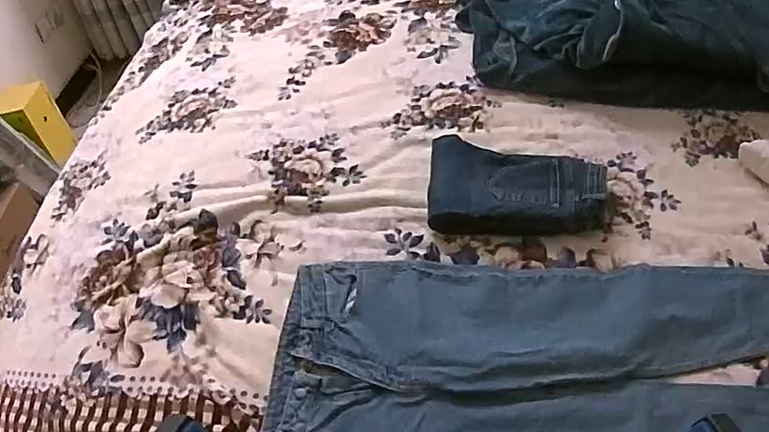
How long do you think the dark garment at pixel [480, 190] is?
Answer:
30.1 cm.
Distance of the floral blanket at pixel [266, 130] relative to the dark garment at pixel [480, 190]?
Answer:
48.2 cm.
Which of these two is further from the camera: the floral blanket, the dark garment at pixel [480, 190]?
Answer:
The floral blanket.
